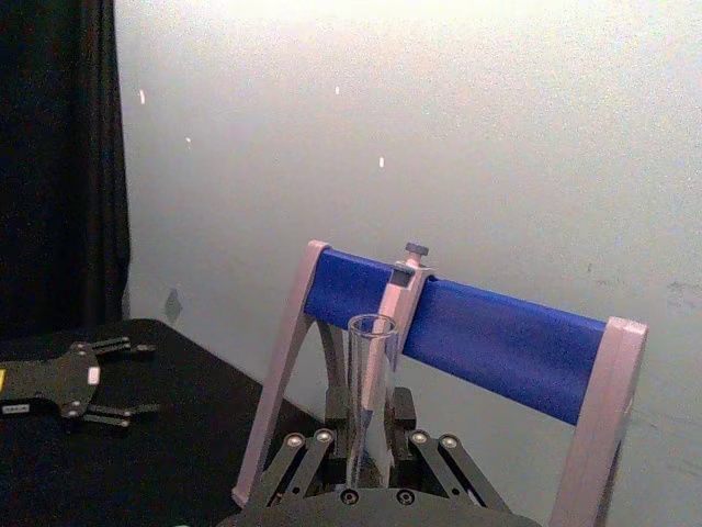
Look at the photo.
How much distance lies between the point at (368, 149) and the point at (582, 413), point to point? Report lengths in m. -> 0.365 m
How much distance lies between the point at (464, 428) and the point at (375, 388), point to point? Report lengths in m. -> 0.373 m
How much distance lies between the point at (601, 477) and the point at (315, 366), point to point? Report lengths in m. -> 0.413 m
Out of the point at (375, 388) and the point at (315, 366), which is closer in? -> the point at (375, 388)
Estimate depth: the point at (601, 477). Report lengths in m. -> 0.253 m
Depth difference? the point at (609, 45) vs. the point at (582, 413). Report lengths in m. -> 0.086 m
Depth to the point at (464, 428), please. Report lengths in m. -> 0.465 m
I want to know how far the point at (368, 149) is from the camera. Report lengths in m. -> 0.520 m
